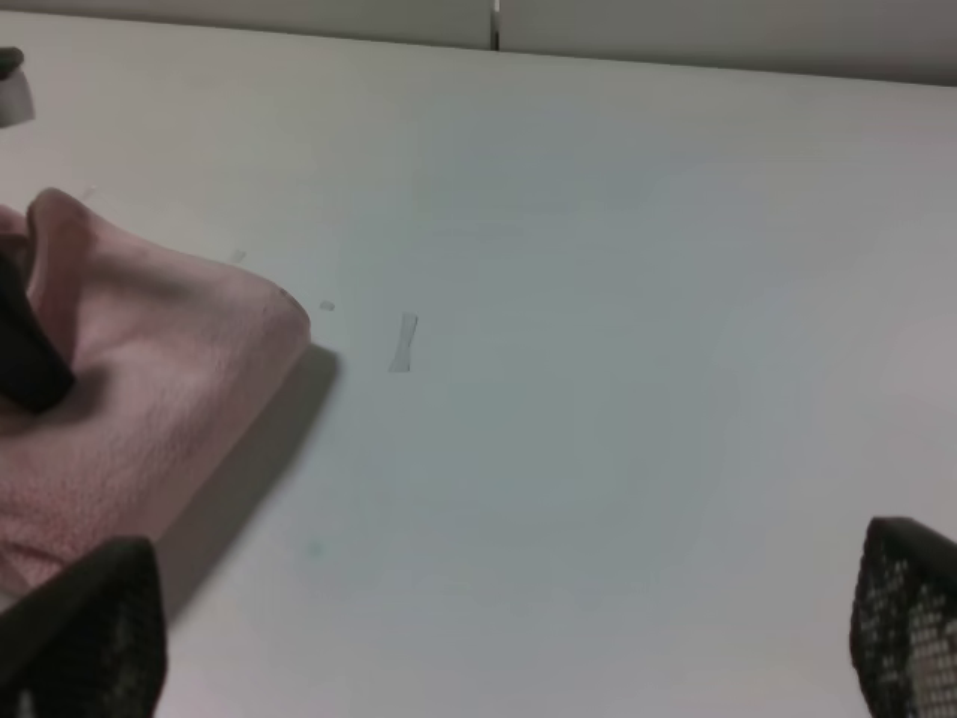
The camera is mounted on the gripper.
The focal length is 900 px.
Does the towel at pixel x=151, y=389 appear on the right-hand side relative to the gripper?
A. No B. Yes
A.

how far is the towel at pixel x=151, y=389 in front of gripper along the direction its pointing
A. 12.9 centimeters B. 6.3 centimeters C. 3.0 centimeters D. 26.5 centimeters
D.

